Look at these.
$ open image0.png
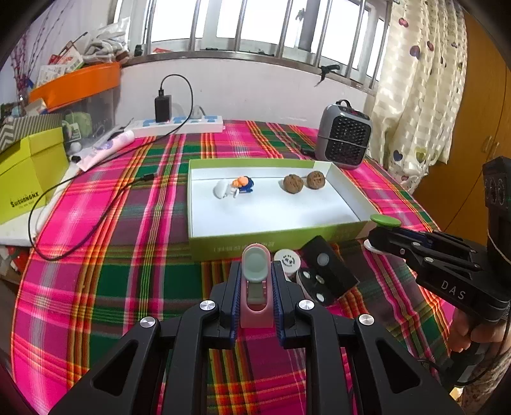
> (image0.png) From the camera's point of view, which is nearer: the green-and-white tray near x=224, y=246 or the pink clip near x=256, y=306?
the pink clip
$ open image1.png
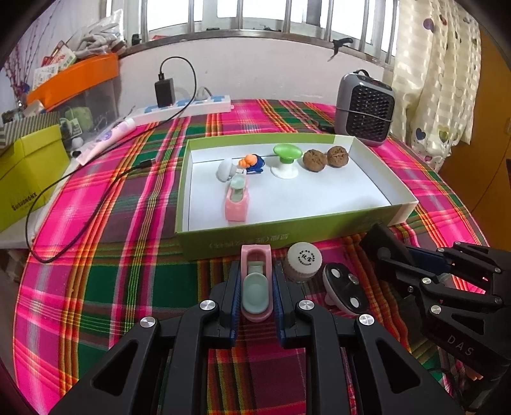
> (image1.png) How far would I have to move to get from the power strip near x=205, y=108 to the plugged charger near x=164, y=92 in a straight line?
0.107 m
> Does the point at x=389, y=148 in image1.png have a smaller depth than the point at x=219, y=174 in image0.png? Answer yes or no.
no
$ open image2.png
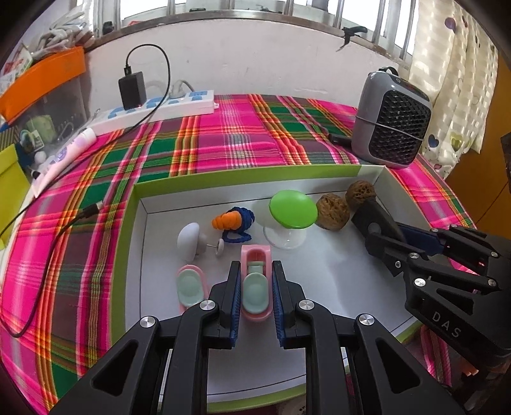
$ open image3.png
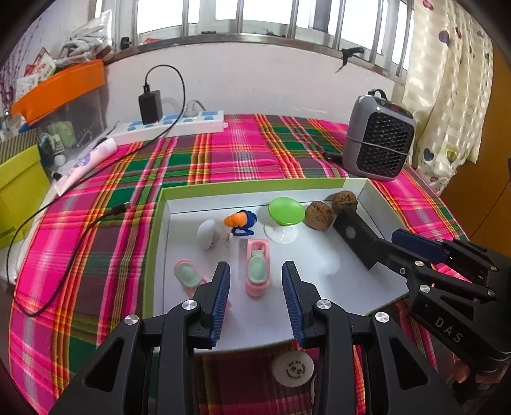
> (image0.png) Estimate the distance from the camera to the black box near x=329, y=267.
0.179 m
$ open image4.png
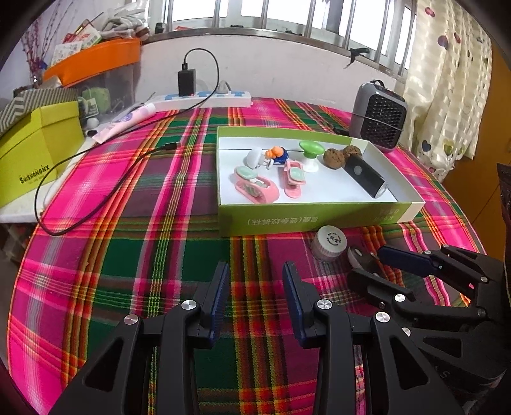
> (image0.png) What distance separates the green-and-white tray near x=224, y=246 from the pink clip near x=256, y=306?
0.088 m
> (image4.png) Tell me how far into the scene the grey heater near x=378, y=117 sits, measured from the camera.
0.277 m
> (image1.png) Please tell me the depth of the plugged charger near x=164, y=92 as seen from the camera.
0.342 m
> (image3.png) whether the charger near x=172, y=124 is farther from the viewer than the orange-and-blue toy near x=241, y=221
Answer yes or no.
yes
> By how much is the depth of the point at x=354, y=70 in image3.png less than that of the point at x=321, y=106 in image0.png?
0.196 m
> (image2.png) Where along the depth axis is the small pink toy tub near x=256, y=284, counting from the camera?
0.102 m
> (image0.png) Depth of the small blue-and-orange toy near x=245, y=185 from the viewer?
0.270 m
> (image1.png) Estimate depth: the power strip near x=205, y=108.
0.374 m
